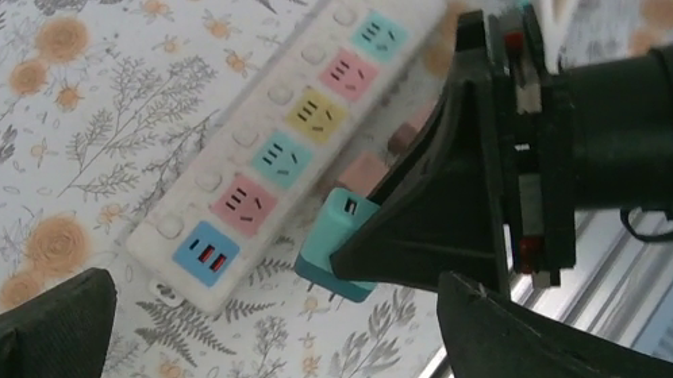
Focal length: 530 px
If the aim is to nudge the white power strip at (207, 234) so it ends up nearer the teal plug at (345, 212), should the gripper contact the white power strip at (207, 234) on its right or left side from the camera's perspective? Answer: left
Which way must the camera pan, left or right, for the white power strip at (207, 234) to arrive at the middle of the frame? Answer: left
